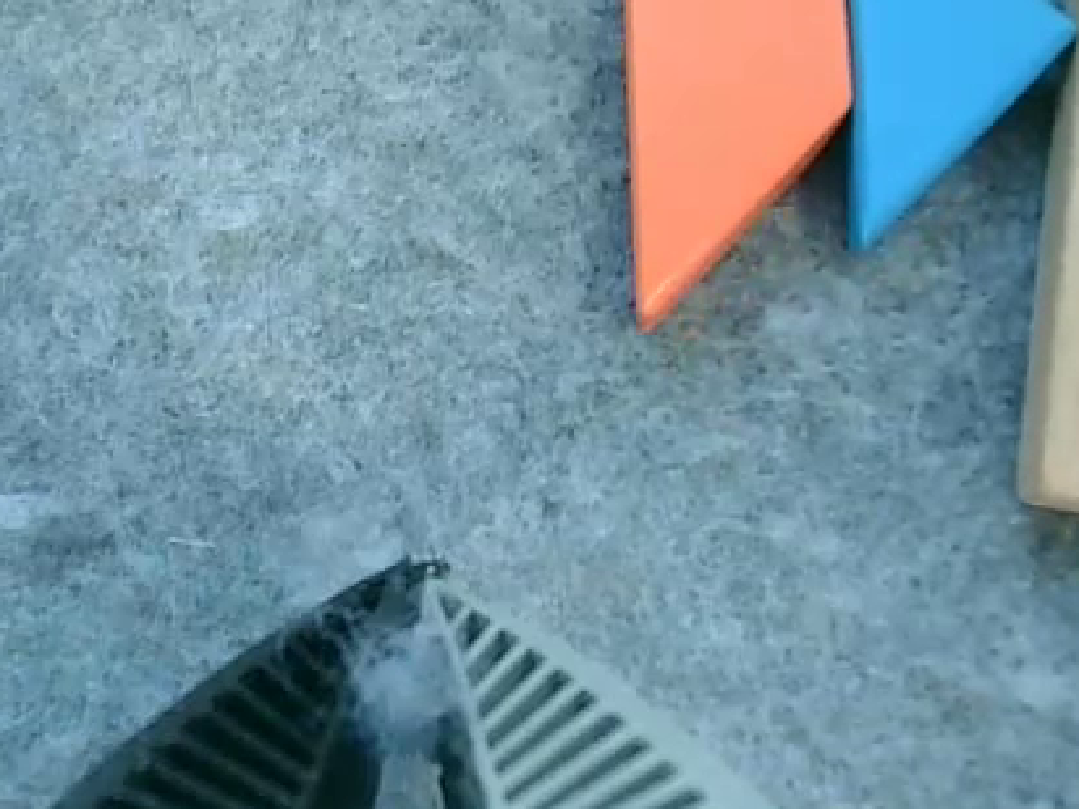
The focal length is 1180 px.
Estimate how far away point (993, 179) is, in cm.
13.8
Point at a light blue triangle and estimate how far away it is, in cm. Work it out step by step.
Position in the image: (933, 40)
Edges: (853, 51), (1070, 46)
Apparent size = sqrt((1070 - 853)**2 + (51 - 46)**2) = 217 px
Real size ~ 2.3 cm
Distance from the camera = focal length * real size / apparent size = 1180 * 2.3 / 217 = 12.5 cm
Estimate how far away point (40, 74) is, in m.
0.161
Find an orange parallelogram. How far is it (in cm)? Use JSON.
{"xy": [739, 40], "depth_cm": 13.5}
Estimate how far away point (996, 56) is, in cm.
13.0
